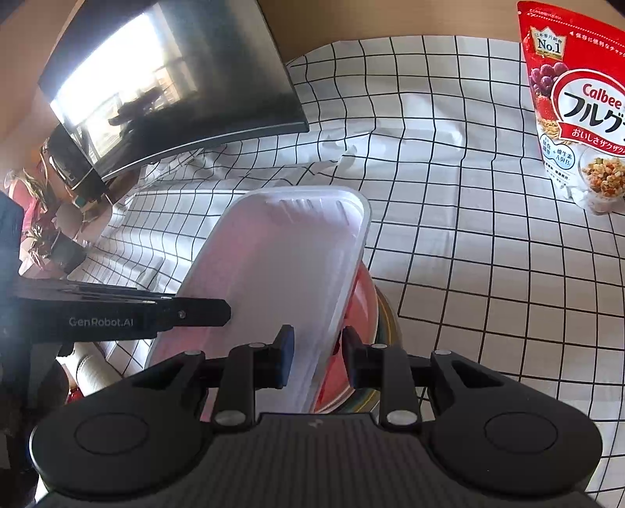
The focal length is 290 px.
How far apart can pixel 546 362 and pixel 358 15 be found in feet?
1.638

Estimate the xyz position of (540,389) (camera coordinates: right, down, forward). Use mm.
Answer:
(219, 122, 201)

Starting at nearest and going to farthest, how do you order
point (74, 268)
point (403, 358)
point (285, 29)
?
point (403, 358) < point (285, 29) < point (74, 268)

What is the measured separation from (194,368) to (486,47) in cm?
47.1

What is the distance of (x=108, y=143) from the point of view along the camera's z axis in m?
0.571

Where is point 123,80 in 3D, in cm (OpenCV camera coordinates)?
(-37.3, -35.5, 38.4)

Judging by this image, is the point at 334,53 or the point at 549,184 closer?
the point at 549,184

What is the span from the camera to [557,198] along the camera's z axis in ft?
0.939

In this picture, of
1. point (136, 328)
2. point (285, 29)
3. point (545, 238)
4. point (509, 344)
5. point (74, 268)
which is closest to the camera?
point (136, 328)

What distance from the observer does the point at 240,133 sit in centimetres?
43.1

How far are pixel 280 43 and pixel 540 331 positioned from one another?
54.6cm

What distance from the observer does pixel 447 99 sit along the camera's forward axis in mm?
334

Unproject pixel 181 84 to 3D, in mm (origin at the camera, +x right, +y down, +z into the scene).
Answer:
(-223, -296, 374)

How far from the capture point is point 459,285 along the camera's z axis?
288 millimetres

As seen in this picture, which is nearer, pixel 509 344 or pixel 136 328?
pixel 136 328

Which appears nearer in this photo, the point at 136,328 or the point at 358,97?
the point at 136,328

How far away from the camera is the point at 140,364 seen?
378mm

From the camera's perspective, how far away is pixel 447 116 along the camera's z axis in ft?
1.112

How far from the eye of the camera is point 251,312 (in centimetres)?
18.7

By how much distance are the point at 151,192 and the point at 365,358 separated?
0.637 metres

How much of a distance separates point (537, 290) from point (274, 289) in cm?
27.6

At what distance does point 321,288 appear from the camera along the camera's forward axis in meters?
0.179

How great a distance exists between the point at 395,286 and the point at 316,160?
0.856 ft
